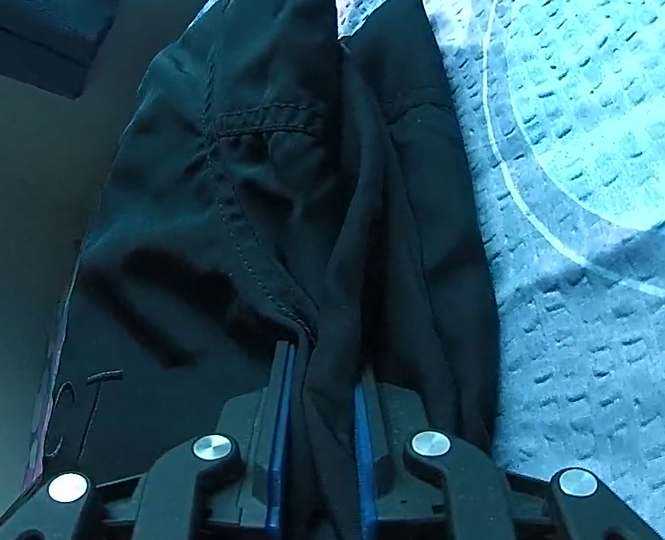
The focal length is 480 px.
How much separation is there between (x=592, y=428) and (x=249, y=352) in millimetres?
95

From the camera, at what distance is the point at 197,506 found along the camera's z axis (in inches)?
2.60

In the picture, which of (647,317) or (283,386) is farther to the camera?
(283,386)

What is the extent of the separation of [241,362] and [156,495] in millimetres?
73

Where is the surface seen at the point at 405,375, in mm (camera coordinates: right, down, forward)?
(17, 25, 109)

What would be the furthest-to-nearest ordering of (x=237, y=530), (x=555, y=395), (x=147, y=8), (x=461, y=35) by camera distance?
1. (x=147, y=8)
2. (x=461, y=35)
3. (x=555, y=395)
4. (x=237, y=530)

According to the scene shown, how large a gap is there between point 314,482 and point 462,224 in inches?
2.93

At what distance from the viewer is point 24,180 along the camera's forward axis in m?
1.20

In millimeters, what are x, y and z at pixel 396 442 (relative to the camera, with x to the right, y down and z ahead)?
(12, 32, 84)

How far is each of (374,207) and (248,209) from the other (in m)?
0.04

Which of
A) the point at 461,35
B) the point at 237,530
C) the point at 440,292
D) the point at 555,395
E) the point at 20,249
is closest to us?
the point at 237,530

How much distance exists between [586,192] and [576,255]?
1.6cm

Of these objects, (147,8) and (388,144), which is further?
(147,8)

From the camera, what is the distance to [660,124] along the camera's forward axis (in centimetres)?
8.6

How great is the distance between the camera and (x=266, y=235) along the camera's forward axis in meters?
0.13

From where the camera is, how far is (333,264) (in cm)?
11.9

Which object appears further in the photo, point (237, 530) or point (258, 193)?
point (258, 193)

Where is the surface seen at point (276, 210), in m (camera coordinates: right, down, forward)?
(-0.016, -0.017, 0.135)

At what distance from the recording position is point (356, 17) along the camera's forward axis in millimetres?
223

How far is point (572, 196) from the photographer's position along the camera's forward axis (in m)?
0.10

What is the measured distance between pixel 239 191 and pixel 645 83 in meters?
0.12

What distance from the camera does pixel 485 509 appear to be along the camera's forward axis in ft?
0.21

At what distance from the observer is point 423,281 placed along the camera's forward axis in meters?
0.12
